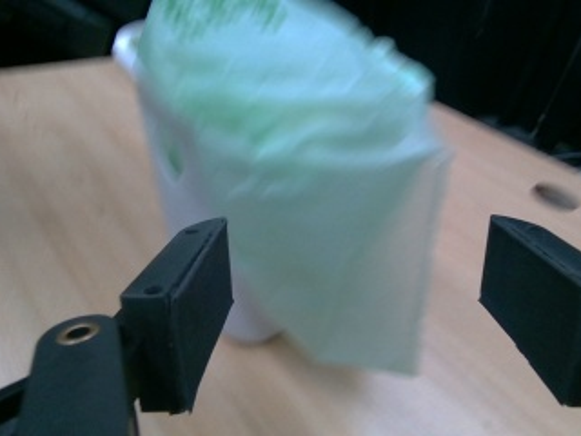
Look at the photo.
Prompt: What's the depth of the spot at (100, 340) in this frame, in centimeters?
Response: 6.3 centimeters from the camera.

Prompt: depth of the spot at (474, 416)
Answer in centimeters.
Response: Somewhere near 22.3 centimeters.

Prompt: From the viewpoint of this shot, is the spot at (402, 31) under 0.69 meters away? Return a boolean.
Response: false

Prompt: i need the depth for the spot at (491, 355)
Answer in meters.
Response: Around 0.255 meters.

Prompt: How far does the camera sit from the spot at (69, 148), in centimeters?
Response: I'd say 39.6 centimeters.

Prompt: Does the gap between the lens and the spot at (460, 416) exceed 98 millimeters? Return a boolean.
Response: true

